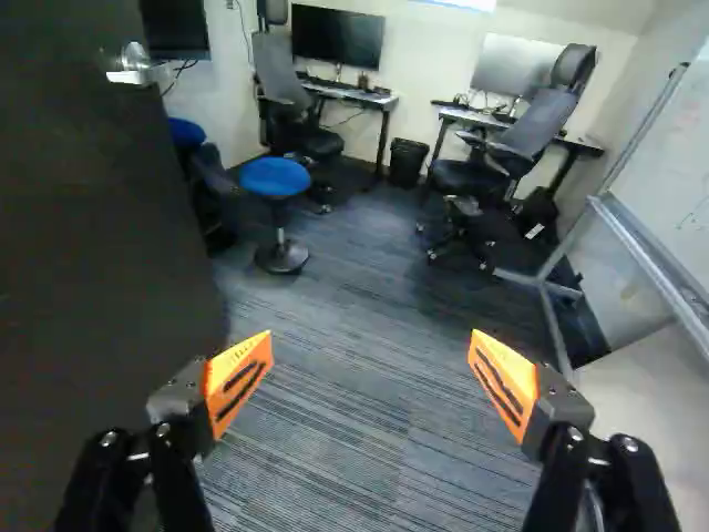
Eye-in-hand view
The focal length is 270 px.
Q1. Determine whether the black bin near [409, 163] is wider than 60 cm. Return a boolean.
A1. False

Q2. How far is the door near [99, 245] from me, looking through this camera in centimetres? No need to be exact.
A2. 48 cm

Q3. Give me the range from the camera to the black bin near [409, 163]. Give it in centimetres. No need to be exact.
A3. 255 cm

Q4. The door near [99, 245] to the black bin near [409, 163], how far in centimetres? No need to be exact.
A4. 248 cm

Q5. Compute the depth of the blue-topped stool near [274, 176] in camera coordinates. Give it in centimetres. No need to be exact.
A5. 124 cm

